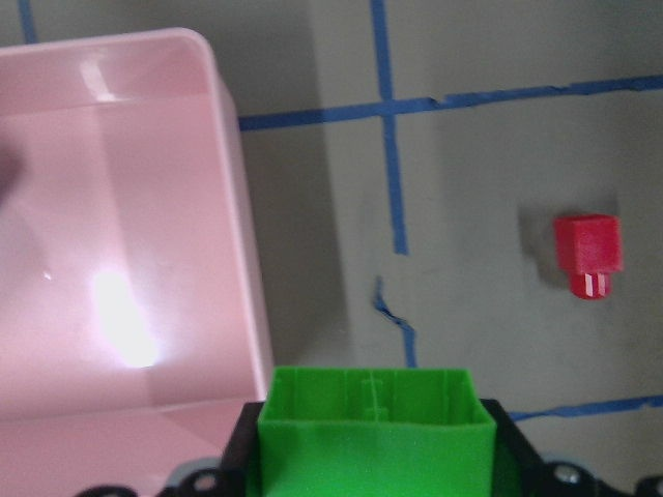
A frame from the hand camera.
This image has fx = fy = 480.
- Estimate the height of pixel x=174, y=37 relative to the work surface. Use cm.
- 10.5 centimeters
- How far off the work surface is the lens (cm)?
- 35.1 centimeters
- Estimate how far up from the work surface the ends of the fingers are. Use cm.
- 20.0 centimeters
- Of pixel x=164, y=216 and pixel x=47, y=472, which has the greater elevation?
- pixel x=47, y=472
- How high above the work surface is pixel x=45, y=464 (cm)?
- 4.5 centimeters
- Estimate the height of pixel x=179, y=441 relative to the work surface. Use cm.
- 3.1 centimeters
